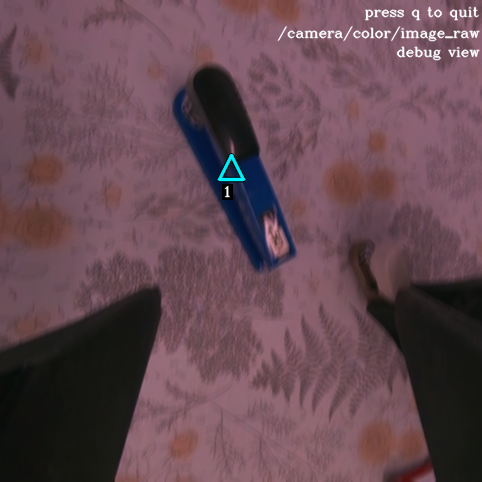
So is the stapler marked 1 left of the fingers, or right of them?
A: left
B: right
A

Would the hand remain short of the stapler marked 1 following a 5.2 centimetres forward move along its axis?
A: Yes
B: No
A

